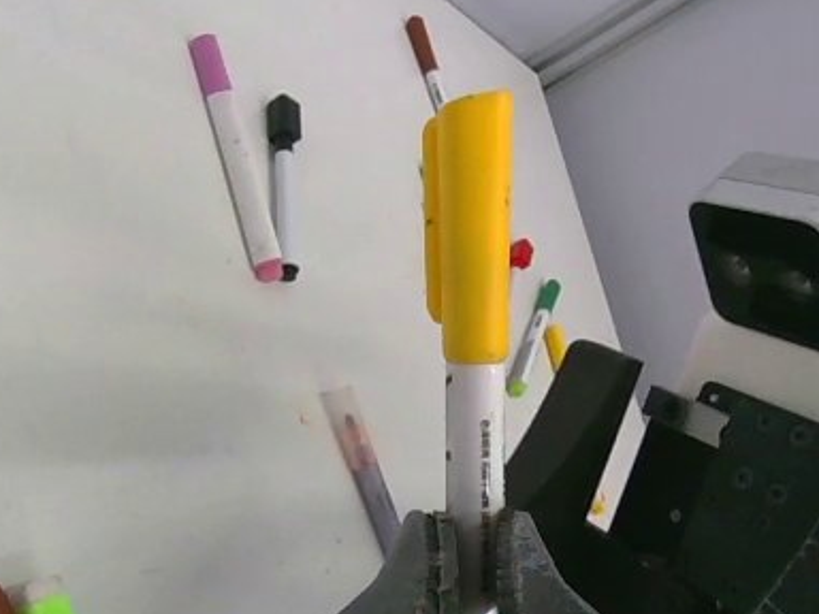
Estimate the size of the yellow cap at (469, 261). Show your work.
Real span ≈ 4.0 cm
Edge pixels: (469, 97), (469, 363)
Span in the image = 363 − 97 = 266 px
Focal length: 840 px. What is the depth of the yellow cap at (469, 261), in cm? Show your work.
Depth = focal length × real span ÷ span in the image = 840 × 4.0 ÷ 266 = 12.6 cm
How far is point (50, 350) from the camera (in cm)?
28.1
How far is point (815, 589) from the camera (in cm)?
17.1
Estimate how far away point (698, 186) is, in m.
0.755
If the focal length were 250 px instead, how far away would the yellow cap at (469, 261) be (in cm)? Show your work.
Depth = focal length × real span ÷ span in the image = 250 × 4.0 ÷ 266 = 3.8 cm
